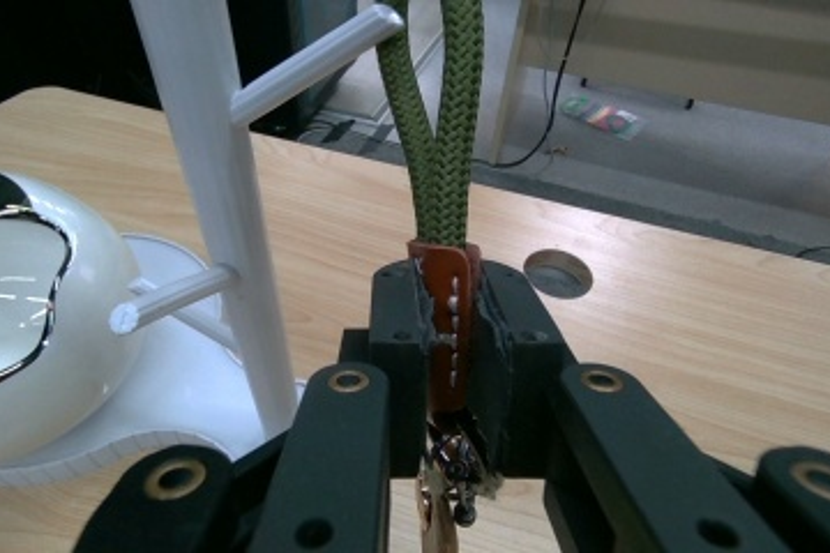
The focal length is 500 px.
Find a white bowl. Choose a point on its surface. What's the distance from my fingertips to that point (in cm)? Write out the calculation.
Where the fingertips would meet: at (444, 305), depth ≈ 11.2 cm
White bowl: at (26, 270), depth ≈ 25.9 cm
Ahead = object depth - fingertip depth = 25.9 - 11.2 = 14.7 cm
Right of the fingertips ≈ -20.6 cm
Down from the fingertips ≈ -0.9 cm
Total distance = √(ahead² + right² + down²) = √(14.7² + (-20.6)² + (-0.9)²) = 25.3 cm
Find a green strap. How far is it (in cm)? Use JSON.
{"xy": [436, 155], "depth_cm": 9.3}
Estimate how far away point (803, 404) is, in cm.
29.6
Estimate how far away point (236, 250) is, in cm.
15.5
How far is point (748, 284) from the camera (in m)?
0.365
